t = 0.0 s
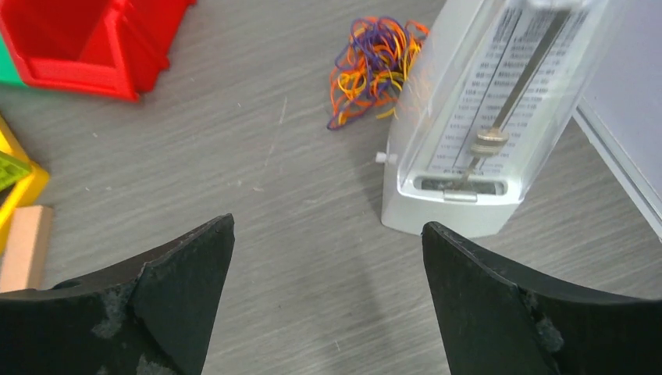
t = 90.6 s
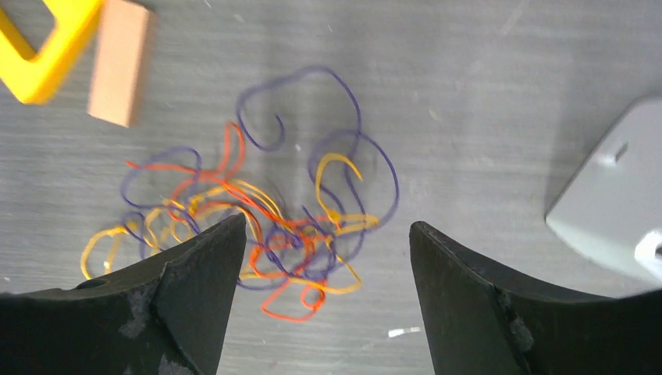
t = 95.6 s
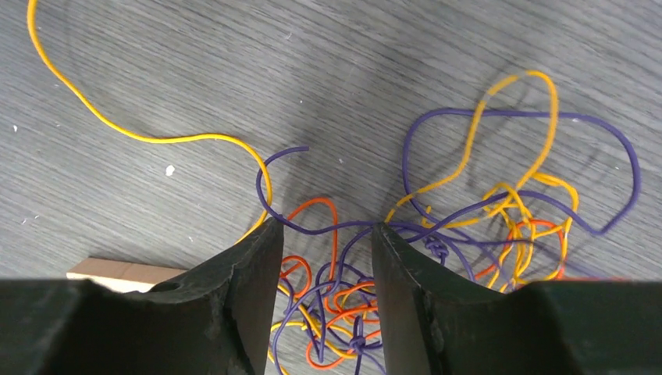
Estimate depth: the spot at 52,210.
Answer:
Around 180 mm.
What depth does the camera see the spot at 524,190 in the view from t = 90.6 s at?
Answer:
Around 239 mm.
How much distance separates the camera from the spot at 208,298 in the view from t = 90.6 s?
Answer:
Around 107 mm.
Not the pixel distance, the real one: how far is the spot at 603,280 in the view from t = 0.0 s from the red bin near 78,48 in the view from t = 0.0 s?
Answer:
Around 539 mm.
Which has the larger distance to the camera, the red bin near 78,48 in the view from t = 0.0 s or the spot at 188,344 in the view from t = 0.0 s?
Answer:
The red bin near 78,48 in the view from t = 0.0 s.
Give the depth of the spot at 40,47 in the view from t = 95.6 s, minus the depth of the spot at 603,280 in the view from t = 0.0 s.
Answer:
-104 mm.
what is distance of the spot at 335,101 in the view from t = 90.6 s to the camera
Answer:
Around 227 mm.
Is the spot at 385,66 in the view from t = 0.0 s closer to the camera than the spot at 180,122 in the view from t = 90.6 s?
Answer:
Nope.
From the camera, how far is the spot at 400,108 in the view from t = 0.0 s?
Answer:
Around 244 mm.
